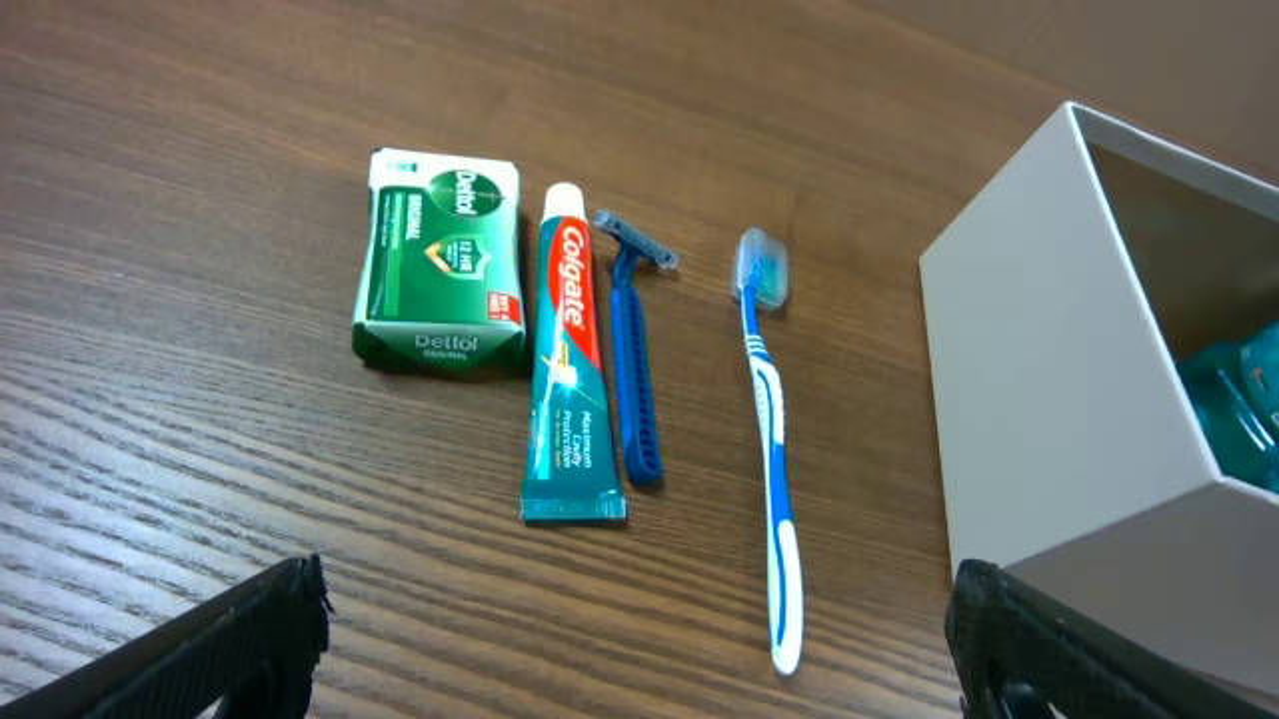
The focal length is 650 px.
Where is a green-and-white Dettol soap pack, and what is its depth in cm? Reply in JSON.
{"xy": [436, 320], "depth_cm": 21.2}
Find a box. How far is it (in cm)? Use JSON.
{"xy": [1100, 268], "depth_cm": 21.6}
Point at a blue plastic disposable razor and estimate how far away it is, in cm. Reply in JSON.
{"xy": [642, 450], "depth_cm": 22.9}
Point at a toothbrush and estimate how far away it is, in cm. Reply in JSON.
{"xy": [762, 252], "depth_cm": 29.8}
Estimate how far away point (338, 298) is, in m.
0.236
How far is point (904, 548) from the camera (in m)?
0.244
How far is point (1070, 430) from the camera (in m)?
0.208
